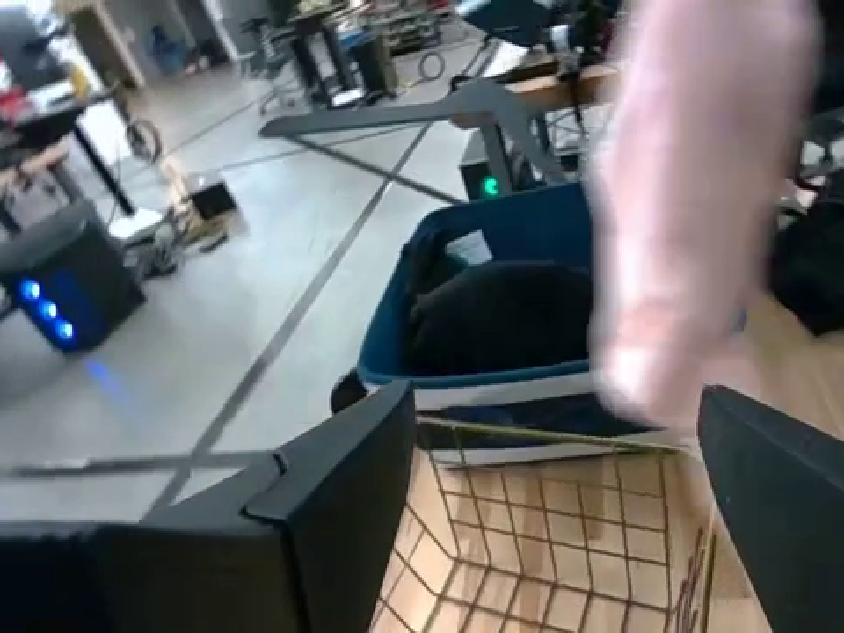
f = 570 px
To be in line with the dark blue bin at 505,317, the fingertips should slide 14 mm left.
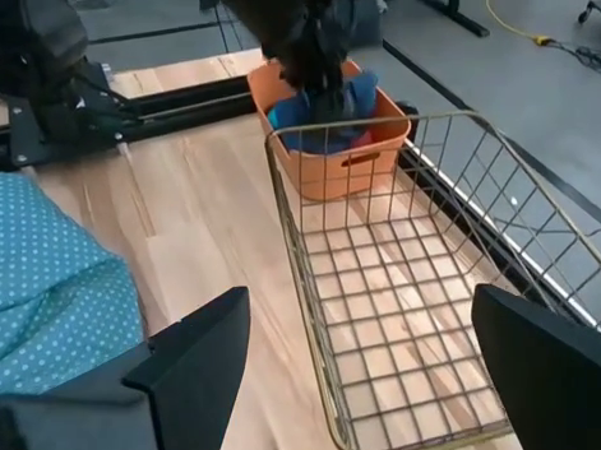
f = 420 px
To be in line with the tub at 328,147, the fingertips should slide 13 mm left.
